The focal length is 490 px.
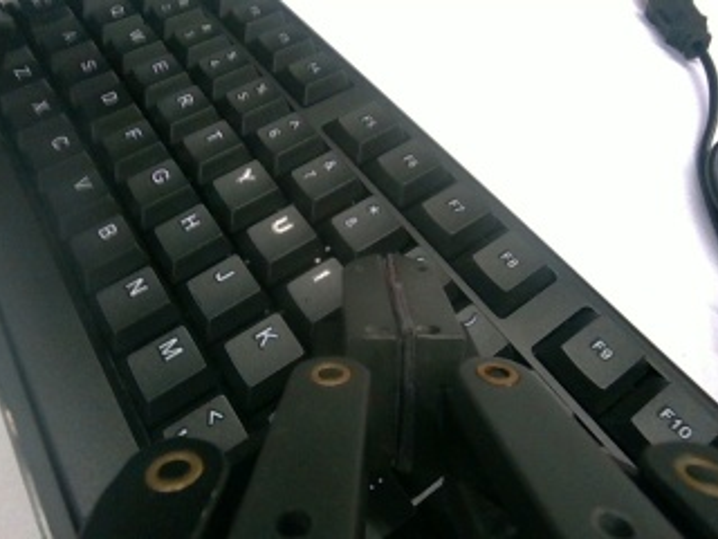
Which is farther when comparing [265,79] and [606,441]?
[265,79]

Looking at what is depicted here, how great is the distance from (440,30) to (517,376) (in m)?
0.173

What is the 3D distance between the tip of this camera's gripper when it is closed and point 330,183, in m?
0.036

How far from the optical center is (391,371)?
0.074m

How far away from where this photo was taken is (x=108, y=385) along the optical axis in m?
0.102

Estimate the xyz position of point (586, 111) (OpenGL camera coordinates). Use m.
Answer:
(0.083, 0.058, -0.180)

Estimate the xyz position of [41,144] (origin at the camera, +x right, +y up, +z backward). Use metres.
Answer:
(-0.091, 0.036, -0.135)

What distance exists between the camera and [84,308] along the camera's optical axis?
114mm

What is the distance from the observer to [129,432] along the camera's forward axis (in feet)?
0.319

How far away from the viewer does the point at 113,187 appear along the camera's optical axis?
0.433 feet

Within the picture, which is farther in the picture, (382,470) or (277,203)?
(277,203)

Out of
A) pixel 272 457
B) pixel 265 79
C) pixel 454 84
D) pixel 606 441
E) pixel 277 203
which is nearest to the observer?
pixel 272 457

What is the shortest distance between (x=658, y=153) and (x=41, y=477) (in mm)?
202

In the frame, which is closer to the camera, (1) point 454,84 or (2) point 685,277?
(2) point 685,277

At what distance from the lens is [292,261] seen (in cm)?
11.7

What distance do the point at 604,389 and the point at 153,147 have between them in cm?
12.8

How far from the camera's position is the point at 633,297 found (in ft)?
0.466

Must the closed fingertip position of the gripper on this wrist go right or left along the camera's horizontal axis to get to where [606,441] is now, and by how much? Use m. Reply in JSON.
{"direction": "right", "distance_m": 0.046}

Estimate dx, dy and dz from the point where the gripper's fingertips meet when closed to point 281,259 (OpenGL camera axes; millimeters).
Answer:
(-23, 9, -4)

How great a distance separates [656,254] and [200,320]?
0.133 m

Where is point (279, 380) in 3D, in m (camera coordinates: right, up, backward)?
(-0.017, -0.024, -0.104)

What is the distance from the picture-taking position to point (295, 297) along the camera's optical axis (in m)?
0.112

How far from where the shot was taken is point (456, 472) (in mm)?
73

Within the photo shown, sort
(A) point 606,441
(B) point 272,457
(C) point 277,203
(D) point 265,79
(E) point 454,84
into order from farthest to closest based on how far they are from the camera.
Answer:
(E) point 454,84, (D) point 265,79, (C) point 277,203, (A) point 606,441, (B) point 272,457

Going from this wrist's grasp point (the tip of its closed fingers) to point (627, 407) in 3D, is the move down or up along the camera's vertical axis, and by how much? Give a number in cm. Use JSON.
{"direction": "down", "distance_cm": 2.2}

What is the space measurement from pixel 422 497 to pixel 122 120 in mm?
129

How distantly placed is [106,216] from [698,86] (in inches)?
8.46
